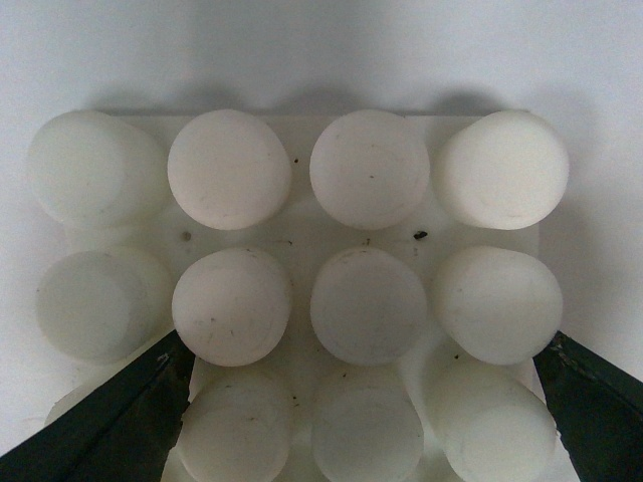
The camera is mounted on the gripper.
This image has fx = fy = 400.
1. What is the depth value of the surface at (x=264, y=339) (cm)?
Roughly 8.3 centimeters.
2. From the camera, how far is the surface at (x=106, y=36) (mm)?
111 millimeters, roughly.
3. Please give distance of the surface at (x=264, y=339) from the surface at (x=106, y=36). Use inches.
Roughly 3.8 inches.
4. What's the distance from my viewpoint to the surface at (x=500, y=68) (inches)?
Around 4.3 inches.
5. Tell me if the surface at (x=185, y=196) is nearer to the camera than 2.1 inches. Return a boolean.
false
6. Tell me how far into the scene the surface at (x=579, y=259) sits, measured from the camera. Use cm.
About 11.3 centimeters.
